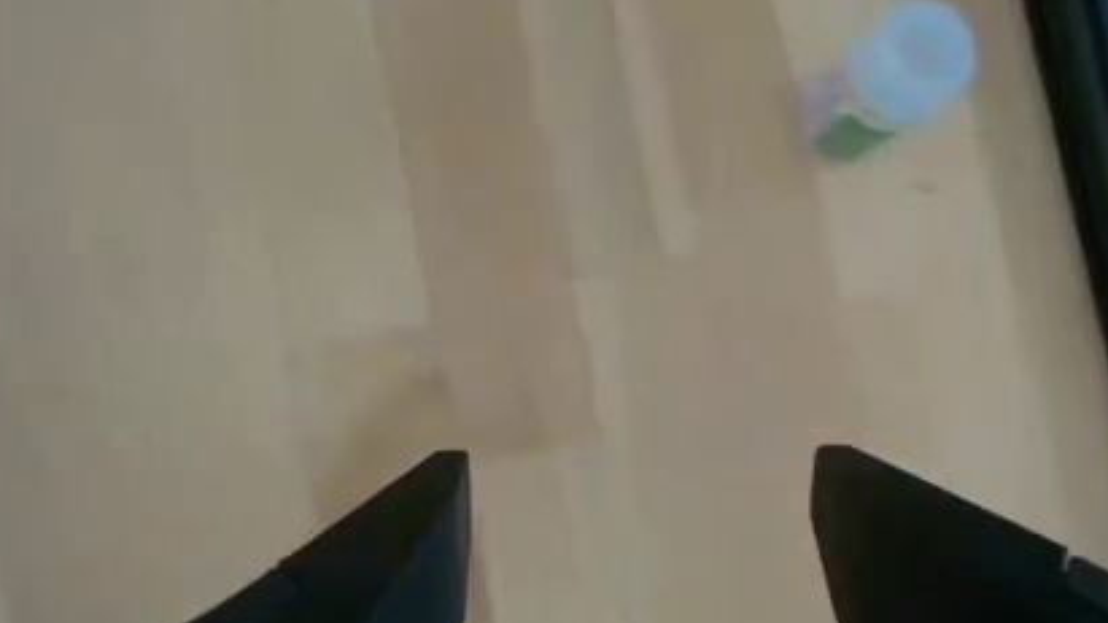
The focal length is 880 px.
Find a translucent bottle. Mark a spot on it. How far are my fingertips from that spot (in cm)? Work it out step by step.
Where the fingertips would meet: at (654, 502), depth ~ 10.9 cm
Translucent bottle: at (904, 76), depth ~ 25.8 cm
Ahead = object depth - fingertip depth = 25.8 - 10.9 = 14.9 cm
Right of the fingertips ~ 8.9 cm
Down from the fingertips ~ -10.0 cm
Straight-line distance = sqrt(ahead**2 + right**2 + down**2) = sqrt(14.9**2 + 8.9**2 + (-10.0)**2) = 20.0 cm
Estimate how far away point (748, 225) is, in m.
0.31
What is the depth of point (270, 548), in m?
0.27
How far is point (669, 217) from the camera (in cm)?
30.4
